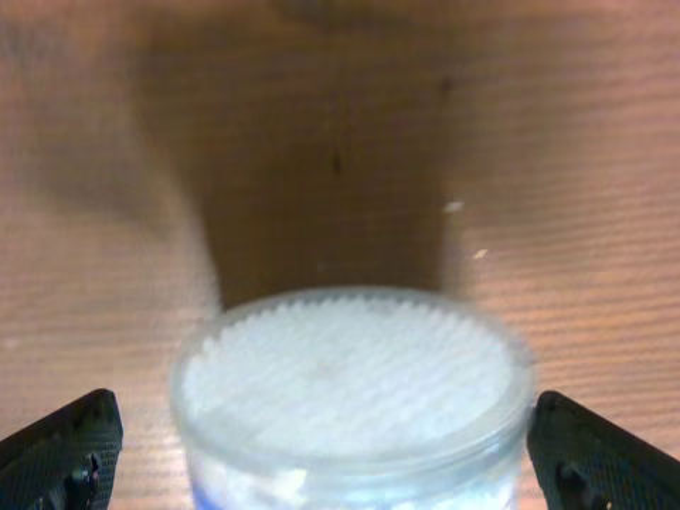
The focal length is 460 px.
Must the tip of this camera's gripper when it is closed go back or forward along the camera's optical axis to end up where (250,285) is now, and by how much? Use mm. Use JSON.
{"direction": "forward", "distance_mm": 47}

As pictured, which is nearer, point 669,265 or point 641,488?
point 641,488

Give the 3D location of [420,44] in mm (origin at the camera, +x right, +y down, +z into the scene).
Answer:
(22, -59, 130)

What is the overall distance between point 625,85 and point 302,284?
0.113 metres

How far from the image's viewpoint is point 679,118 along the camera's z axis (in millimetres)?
142

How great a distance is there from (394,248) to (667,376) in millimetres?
109

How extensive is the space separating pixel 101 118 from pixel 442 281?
11.2 cm

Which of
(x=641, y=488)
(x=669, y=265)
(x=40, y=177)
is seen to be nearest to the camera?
(x=641, y=488)

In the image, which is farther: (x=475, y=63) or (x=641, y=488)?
(x=475, y=63)

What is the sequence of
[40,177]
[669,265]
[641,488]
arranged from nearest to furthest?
[641,488], [40,177], [669,265]

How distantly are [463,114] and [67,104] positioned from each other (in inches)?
4.45

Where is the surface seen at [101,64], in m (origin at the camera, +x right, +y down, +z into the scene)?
(-0.066, -0.053, 0.123)

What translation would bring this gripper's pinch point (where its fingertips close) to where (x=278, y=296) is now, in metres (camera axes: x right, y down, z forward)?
(-0.014, -0.021, 0.047)

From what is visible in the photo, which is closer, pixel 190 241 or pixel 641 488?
pixel 641 488

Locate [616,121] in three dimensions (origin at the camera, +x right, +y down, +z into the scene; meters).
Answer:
(0.083, -0.040, 0.140)

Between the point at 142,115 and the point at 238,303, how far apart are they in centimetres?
6.2

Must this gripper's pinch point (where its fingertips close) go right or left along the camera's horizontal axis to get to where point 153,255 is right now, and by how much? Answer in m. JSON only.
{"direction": "left", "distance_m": 0.052}

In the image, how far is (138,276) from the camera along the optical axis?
0.139m

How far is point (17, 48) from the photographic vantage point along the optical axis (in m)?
0.120

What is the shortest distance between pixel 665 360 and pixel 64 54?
0.213 meters

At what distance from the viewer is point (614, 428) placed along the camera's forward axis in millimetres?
77

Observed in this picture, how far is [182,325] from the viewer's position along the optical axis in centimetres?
14.4

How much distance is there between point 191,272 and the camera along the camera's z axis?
140 mm

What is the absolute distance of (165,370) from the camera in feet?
0.482

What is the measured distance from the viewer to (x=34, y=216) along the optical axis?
13.1 cm

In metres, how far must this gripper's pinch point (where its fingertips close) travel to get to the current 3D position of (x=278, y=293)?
0.055

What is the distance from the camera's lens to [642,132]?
0.142 m
